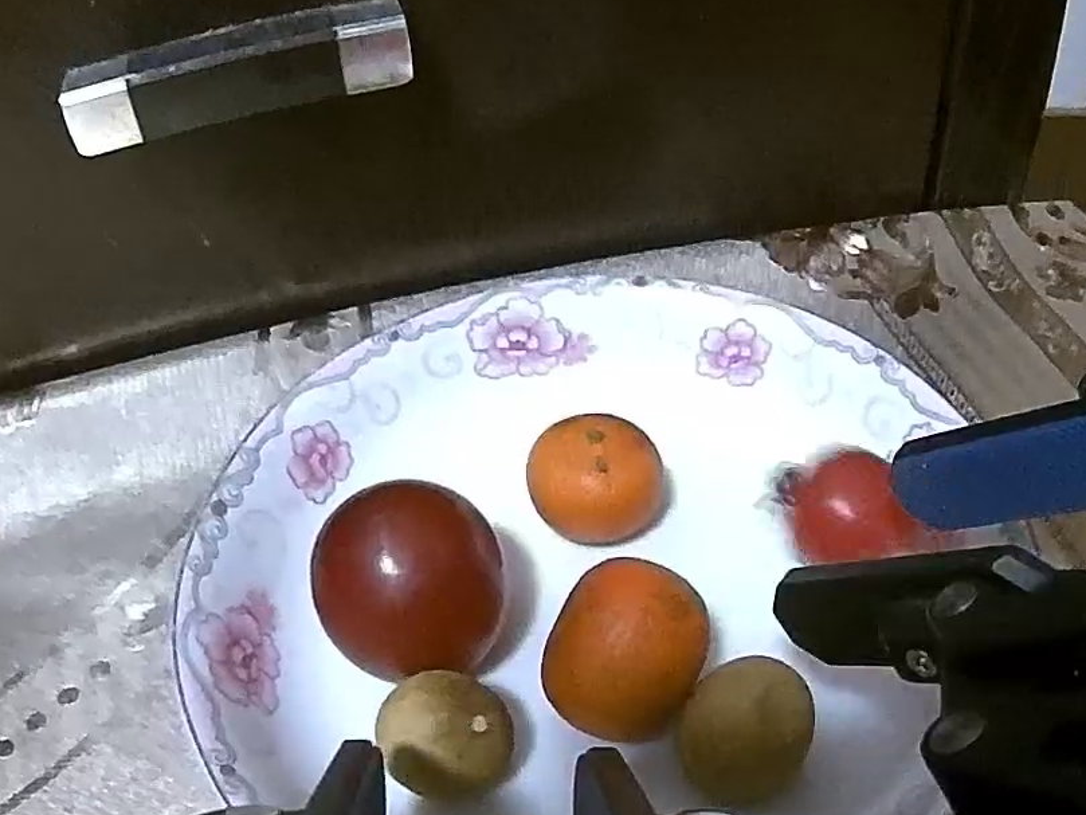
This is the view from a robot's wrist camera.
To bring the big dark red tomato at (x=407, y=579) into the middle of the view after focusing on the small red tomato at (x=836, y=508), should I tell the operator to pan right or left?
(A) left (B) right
(A)
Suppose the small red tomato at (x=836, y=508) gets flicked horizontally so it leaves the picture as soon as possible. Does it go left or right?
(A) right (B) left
(A)
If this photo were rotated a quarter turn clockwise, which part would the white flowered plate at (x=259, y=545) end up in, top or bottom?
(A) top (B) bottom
(A)
